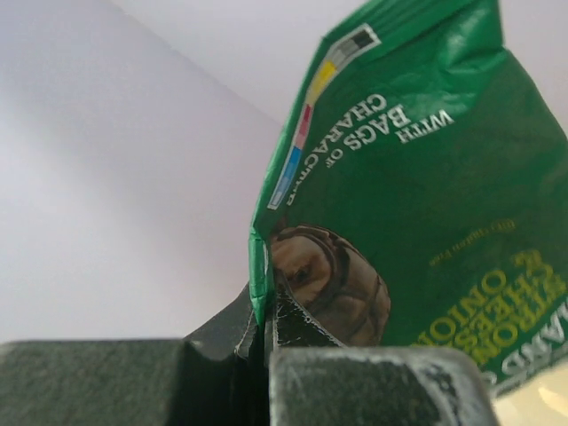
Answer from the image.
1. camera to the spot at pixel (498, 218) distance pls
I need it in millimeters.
164mm.
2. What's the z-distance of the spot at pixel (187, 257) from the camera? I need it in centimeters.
39.5cm.
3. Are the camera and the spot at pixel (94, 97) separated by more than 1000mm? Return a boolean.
False
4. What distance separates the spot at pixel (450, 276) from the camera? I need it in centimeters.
16.7cm.
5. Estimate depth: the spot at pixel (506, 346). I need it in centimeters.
16.1cm.
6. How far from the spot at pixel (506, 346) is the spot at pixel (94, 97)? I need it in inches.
17.3in.
